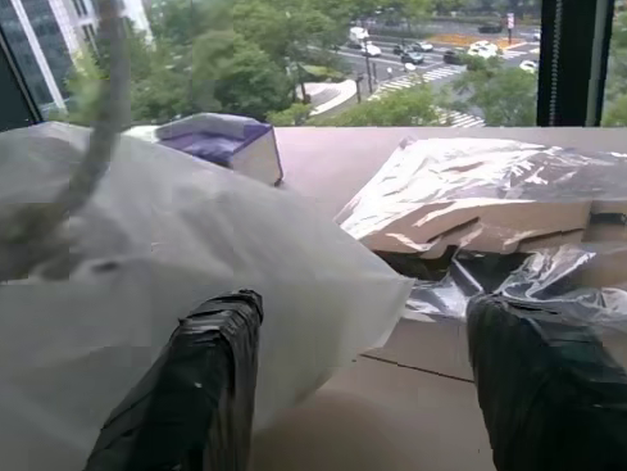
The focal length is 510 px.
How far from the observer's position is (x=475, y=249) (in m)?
0.29

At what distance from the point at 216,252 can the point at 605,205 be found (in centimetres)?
24.8

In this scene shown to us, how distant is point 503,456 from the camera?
0.251ft

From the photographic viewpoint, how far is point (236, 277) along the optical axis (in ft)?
0.52

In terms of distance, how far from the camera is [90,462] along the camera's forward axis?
0.192 ft

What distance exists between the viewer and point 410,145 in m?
0.51

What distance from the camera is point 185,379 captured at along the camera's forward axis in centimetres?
6.5

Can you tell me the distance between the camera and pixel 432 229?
320mm

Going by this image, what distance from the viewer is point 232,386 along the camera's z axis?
7.1 cm

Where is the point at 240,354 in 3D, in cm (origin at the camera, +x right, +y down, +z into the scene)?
(-1.1, 1.8, 7.7)

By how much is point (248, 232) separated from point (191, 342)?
0.10 meters

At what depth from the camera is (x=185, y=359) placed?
0.224 feet

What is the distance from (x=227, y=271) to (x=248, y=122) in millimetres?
403

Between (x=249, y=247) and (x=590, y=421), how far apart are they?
0.12 metres

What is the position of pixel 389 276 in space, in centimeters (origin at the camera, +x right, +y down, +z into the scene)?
(2.9, 1.6, 19.8)

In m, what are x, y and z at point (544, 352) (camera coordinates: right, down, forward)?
(0.033, 0.017, 0.071)
